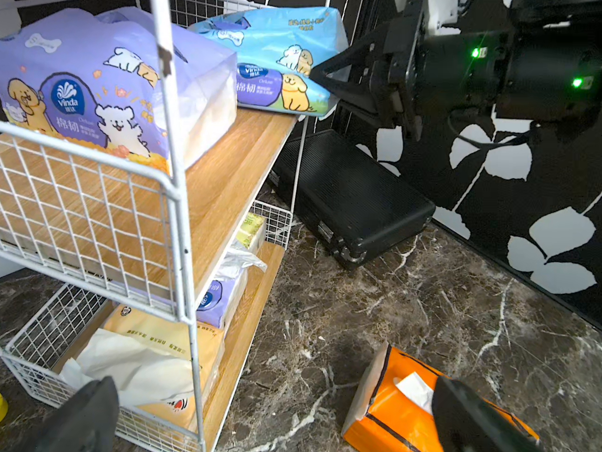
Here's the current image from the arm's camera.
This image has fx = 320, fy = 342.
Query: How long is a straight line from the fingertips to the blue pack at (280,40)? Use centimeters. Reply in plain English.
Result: 27.5 cm away.
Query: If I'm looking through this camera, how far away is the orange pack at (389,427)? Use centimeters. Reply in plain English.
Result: Estimated at 29.3 cm.
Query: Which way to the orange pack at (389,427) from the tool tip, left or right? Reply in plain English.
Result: That's right.
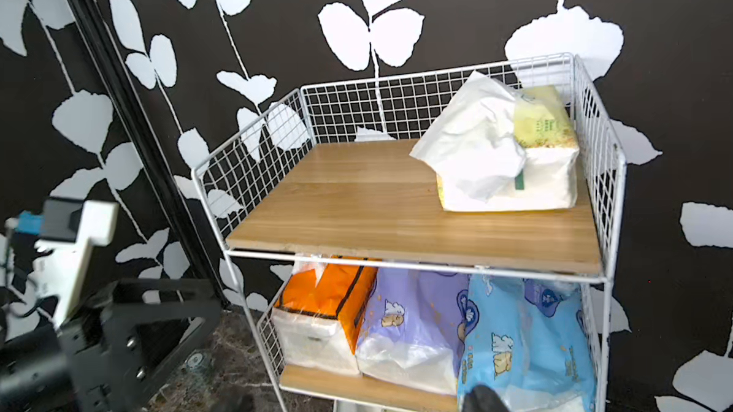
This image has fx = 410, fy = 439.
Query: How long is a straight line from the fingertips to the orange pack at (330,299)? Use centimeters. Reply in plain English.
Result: 32.4 cm away.
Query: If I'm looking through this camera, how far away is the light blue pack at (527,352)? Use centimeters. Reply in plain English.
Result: Estimated at 33.1 cm.
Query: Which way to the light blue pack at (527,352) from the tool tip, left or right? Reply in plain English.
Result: That's right.
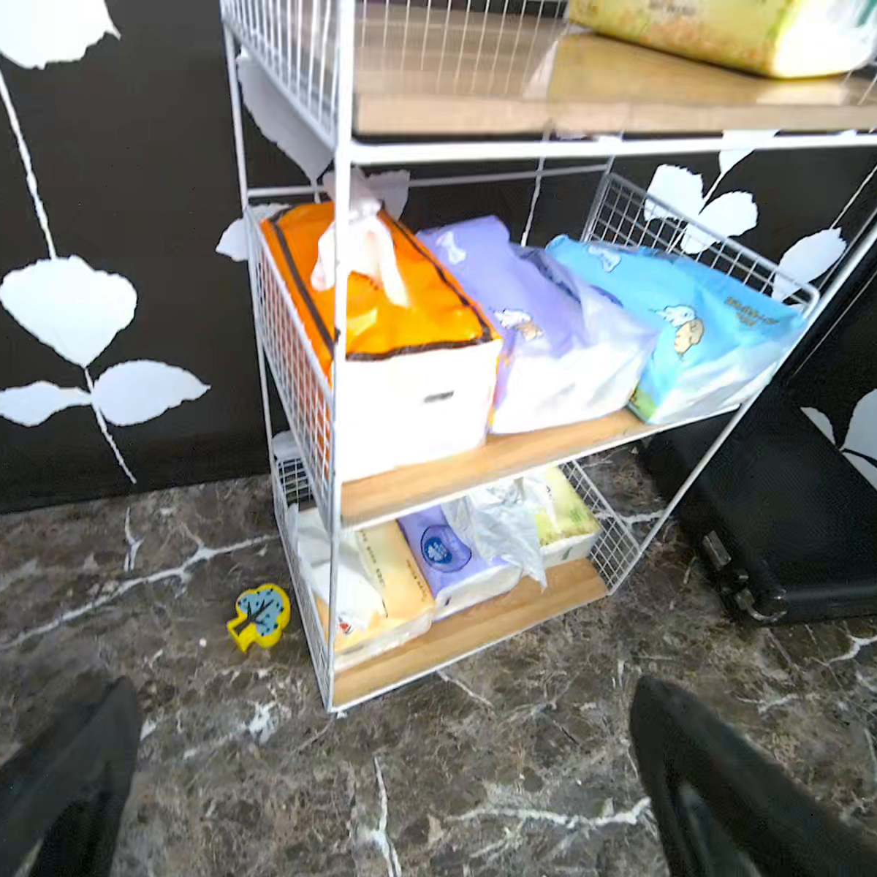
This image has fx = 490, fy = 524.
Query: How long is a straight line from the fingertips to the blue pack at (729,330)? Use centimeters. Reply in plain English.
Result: 28.9 cm away.
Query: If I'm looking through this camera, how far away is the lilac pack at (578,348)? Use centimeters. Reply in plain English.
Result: Estimated at 25.7 cm.
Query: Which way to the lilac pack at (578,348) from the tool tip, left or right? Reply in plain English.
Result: That's right.
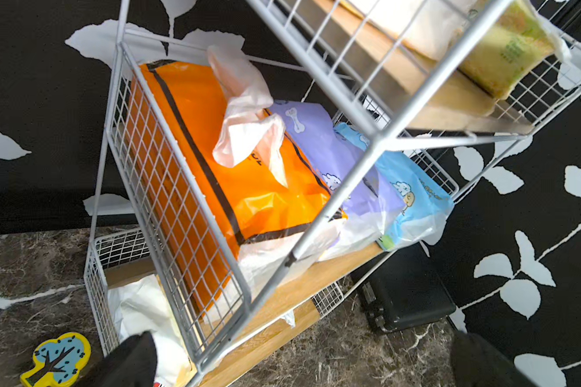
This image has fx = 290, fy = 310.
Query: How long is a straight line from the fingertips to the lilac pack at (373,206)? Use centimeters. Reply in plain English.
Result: 16.0 cm away.
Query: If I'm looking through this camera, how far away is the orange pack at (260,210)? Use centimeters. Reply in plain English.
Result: Estimated at 15.8 cm.
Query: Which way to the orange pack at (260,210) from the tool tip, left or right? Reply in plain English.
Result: That's left.
